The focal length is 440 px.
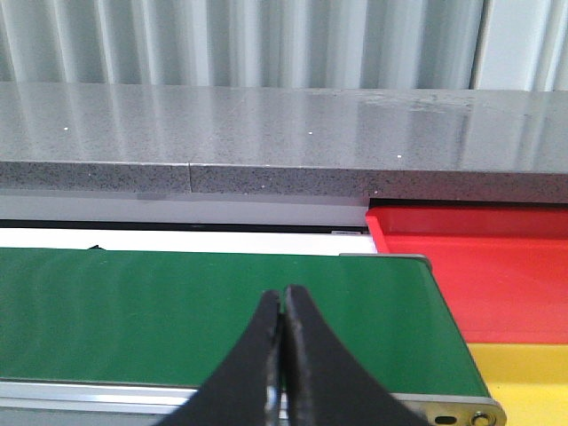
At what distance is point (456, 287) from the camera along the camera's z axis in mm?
450

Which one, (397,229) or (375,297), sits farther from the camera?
(397,229)

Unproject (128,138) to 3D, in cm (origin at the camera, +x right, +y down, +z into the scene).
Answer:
(-21.9, -9.3, 63.1)

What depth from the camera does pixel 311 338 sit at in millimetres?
86

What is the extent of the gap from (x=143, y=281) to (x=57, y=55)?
2.786ft

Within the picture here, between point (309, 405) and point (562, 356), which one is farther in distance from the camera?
point (562, 356)

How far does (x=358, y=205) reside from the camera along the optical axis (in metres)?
0.56

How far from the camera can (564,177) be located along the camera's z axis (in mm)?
507

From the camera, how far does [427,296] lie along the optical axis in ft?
1.08

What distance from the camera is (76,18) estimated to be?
95.5cm

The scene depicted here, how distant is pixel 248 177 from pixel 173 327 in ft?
0.87

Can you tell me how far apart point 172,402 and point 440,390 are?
151 millimetres

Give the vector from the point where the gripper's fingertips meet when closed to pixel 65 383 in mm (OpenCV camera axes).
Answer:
(-127, 72, 136)

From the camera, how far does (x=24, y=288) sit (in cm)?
33.5

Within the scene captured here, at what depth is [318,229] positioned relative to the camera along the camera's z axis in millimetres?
578

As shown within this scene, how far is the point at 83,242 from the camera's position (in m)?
0.55

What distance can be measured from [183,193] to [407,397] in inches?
14.94

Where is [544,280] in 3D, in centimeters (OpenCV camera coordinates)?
(27.6, 8.1, 46.3)

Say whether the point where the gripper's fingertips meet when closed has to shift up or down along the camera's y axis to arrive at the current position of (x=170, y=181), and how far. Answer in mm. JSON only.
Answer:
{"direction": "up", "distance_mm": 58}

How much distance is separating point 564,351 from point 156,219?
46.4 cm

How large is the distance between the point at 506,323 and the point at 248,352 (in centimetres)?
38.5

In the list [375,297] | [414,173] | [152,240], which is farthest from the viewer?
[152,240]

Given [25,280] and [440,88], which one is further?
[440,88]

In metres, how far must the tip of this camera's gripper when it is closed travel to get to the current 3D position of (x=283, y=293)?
0.22

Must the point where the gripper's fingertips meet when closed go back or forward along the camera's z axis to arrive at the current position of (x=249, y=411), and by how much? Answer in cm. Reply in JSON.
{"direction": "back", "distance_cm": 5.3}

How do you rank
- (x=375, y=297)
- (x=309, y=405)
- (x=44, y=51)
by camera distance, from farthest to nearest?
(x=44, y=51)
(x=375, y=297)
(x=309, y=405)

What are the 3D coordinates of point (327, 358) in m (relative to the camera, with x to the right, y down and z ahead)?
(0.008, 0.028, 0.079)
